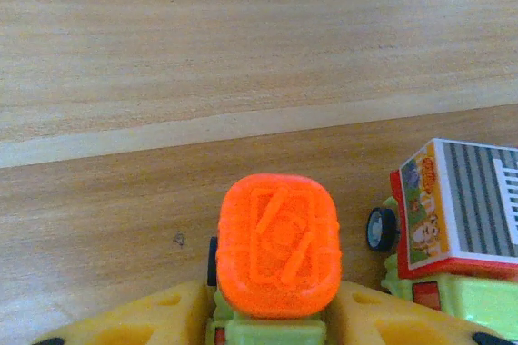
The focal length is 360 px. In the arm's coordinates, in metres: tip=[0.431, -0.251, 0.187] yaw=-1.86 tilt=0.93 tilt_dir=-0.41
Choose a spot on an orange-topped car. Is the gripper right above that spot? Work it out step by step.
Orange-topped car: at (278, 245)
Where the gripper would land: (266, 297)
Gap right in the picture ≈ -0.002 m
Gap up in the picture ≈ 0.006 m
Picture right, in the arm's axes = (cos(yaw), sin(yaw)) = (cos(-1.86), sin(-1.86)) = (-0.285, -0.958)
Picture up, in the arm's axes = (-sin(yaw), cos(yaw)) = (0.958, -0.285)
Move = gap right · picture right + gap up · picture up = -0.002 · (-0.285, -0.958) + 0.006 · (0.958, -0.285) = (0.006, 0.000) m
Goal = tip + move = (0.431, -0.251) + (0.006, 0.000) = (0.437, -0.251) m
Length of the move = √(0.006² + 0.000²) = 0.006 m
Lined up (within 0.02 m)? 0.006 < 0.02, so yes
